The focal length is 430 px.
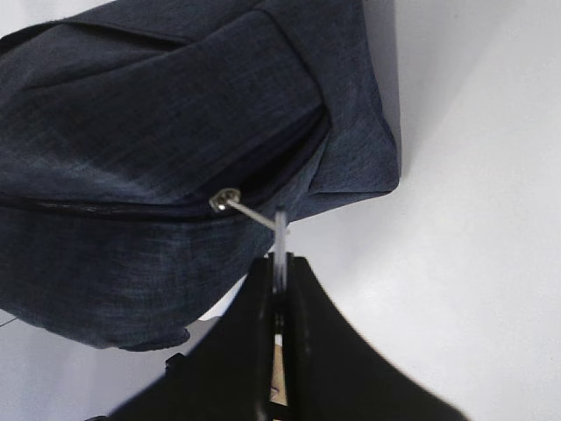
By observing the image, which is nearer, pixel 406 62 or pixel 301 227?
pixel 406 62

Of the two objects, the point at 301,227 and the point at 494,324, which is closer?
the point at 494,324

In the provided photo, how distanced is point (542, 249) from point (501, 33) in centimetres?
10.5

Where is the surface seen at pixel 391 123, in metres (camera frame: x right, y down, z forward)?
(0.062, -0.041, 0.247)

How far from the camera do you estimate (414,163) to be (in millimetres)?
246

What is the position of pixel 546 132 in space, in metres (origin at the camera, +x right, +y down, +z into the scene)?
(0.118, -0.028, 0.194)

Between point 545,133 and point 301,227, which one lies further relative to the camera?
point 301,227

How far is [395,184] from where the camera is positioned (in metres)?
0.254

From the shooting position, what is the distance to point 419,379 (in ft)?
1.004

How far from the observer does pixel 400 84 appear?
0.770ft

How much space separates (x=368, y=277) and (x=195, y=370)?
249 millimetres

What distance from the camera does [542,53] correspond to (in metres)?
0.184

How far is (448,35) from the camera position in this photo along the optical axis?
20.9cm

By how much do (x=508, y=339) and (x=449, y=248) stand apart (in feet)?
0.197

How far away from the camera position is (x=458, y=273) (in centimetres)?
25.2

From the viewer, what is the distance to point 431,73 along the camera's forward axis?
0.724 ft

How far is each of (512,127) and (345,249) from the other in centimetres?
14.2
